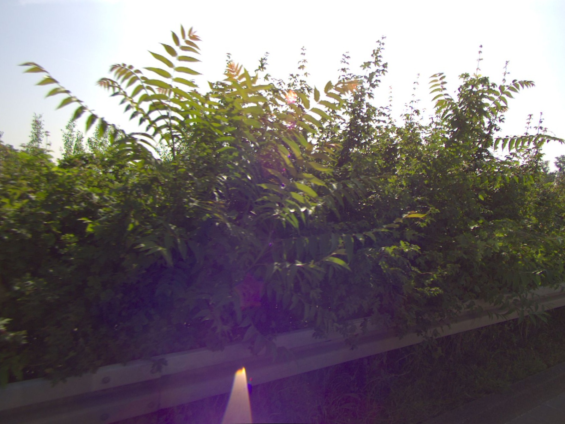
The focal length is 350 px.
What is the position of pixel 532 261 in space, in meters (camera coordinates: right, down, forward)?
(1.80, 0.34, 2.54)

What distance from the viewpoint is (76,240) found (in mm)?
1865

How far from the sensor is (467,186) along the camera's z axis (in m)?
2.61

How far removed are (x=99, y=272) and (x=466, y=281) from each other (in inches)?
94.1

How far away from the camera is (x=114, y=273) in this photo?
1883mm

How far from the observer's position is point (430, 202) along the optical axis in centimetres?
270

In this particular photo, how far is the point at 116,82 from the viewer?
1734 millimetres

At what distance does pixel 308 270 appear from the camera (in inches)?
70.2

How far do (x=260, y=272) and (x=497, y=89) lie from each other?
2.32m

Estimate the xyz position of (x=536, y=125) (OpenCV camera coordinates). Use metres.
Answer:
(2.68, -0.87, 3.73)

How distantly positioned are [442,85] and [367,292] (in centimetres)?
185

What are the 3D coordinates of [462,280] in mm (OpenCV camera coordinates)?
(1291, 473, 2522)

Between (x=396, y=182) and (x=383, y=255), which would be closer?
(x=383, y=255)

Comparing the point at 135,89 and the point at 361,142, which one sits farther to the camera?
the point at 361,142

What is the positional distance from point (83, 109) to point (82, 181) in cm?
79

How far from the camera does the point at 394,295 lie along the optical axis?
8.47ft

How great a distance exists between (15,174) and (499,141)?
139 inches

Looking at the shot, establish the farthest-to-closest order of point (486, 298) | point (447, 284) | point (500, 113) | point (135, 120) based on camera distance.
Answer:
1. point (500, 113)
2. point (486, 298)
3. point (447, 284)
4. point (135, 120)

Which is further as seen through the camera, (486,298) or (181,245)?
(486,298)

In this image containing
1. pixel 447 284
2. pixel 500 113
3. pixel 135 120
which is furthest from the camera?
pixel 500 113

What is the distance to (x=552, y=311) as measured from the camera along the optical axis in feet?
16.2

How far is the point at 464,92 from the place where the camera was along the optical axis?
2728mm

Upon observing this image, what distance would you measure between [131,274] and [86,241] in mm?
301
